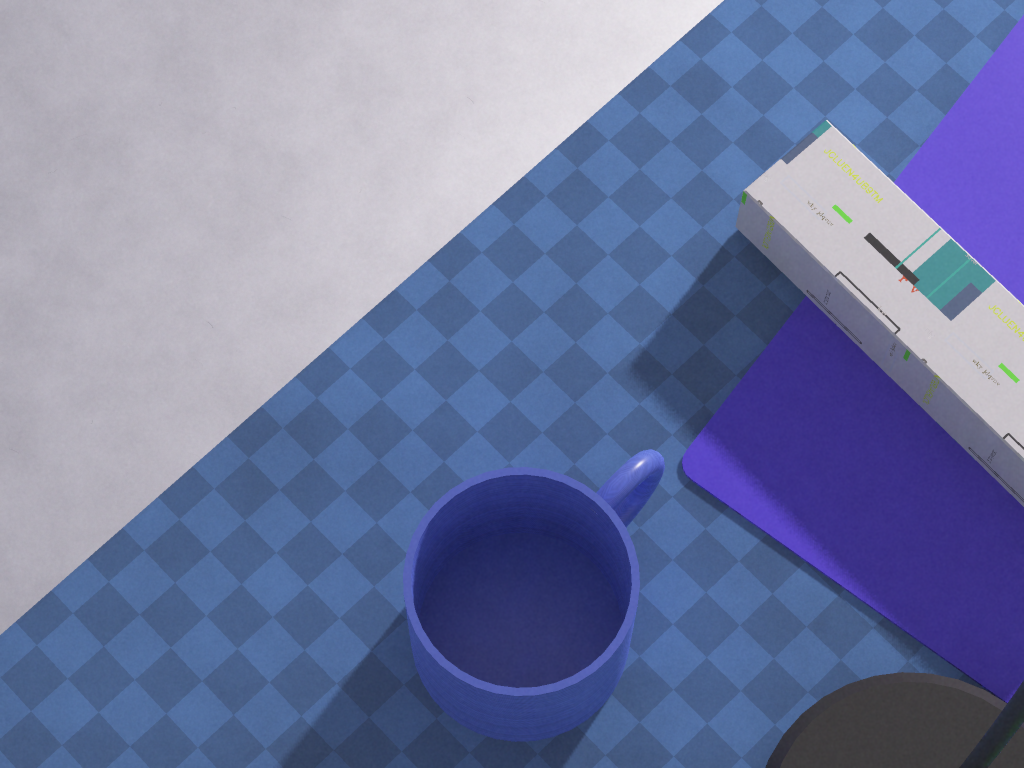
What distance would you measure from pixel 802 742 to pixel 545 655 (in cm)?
10.6

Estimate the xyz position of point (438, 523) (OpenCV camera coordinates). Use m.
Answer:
(-0.028, 0.053, 0.925)

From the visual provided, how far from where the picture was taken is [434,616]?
0.97 meters

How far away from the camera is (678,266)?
40.64 inches

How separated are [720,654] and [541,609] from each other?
0.07 metres

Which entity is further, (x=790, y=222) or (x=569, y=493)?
(x=790, y=222)

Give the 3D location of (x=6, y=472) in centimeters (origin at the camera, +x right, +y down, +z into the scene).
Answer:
(-39.9, 7.0, 193.9)

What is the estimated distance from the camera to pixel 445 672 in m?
0.90

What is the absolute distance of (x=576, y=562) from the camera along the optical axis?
983 mm

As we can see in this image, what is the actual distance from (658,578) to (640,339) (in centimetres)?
10.3

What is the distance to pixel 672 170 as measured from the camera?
41.24 inches

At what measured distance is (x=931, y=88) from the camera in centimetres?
106.1

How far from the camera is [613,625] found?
97.4 centimetres

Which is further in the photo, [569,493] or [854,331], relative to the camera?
[854,331]

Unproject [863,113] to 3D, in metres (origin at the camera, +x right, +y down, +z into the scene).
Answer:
(0.151, -0.117, 1.057)

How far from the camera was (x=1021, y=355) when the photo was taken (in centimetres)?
97.6

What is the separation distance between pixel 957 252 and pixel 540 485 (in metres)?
0.20

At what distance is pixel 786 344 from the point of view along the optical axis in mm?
1018

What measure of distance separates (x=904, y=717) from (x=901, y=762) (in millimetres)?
18

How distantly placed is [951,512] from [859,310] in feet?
0.29
